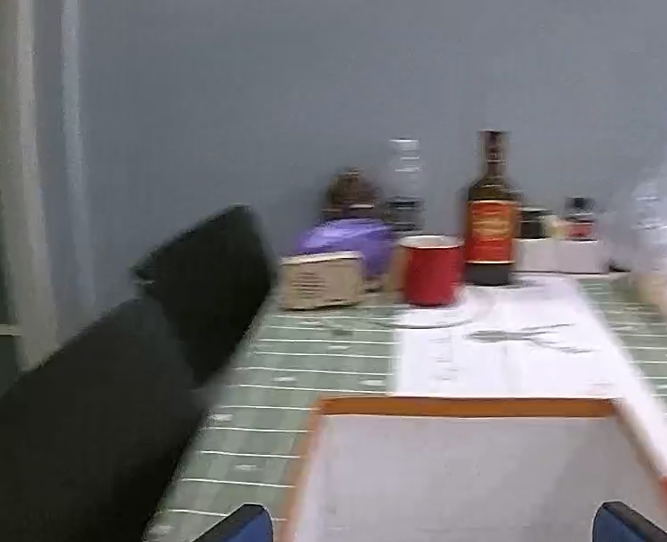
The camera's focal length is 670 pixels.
Of pixel (506, 26) and pixel (89, 277), the camera is farther from pixel (89, 277).
From where the picture was taken, pixel (97, 6) is about 116.7 cm away.
The z-distance from the camera to pixel (218, 262) is 94.0 cm.
The straight-line distance between pixel (97, 6) and pixel (218, 262) is 62.6 cm.
Relative to the camera, pixel (70, 145) sits at a depth of 123.8 cm.
From the lens, pixel (69, 138) is about 123.4 cm away.
Judging by eye, pixel (510, 131) is 116.0 cm from the camera.
